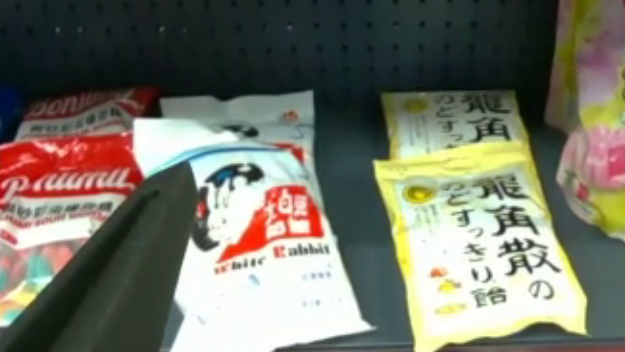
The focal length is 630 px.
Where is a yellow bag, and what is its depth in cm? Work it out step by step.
Position in the image: (489, 279)
Endpoints: (400, 265), (552, 232)
Size in pixels = √((552 − 400)² + (265 − 232)²) = 156 px
Real size ≈ 11.3 cm
Depth = focal length × real size / size in pixels = 630 × 11.3 / 156 = 45.6 cm
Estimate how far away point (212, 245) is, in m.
0.43
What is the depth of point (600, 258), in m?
0.47
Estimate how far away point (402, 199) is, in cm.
48.2
